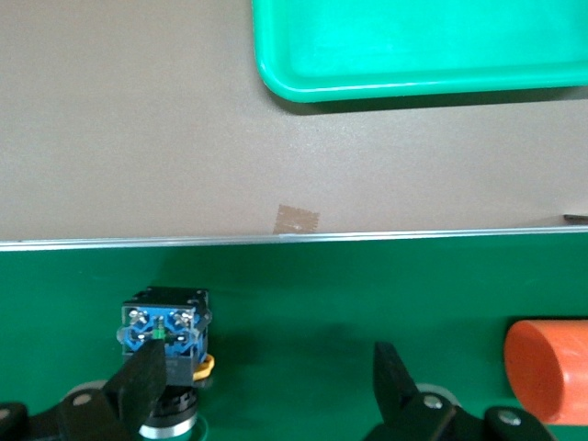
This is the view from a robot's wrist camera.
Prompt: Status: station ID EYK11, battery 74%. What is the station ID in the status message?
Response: EYK11

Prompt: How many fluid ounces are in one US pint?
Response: 16 US fluid ounces

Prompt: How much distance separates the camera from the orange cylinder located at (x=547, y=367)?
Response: 16.1 cm

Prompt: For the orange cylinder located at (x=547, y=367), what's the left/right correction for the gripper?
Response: 12.5 cm right

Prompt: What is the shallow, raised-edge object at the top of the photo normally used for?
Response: It is a tray, normally used for holding or carrying things.

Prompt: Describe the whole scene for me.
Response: Two black gripper fingers reach in from the bottom over a green surface, with a blue and black electrical part by the left finger and an orange cylinder at the right edge. Behind a thin metallic edge is a greyish-beige surface with a small piece of brown tape on it. Part of a bright green tray shows at the top.

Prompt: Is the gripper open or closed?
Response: It is open.

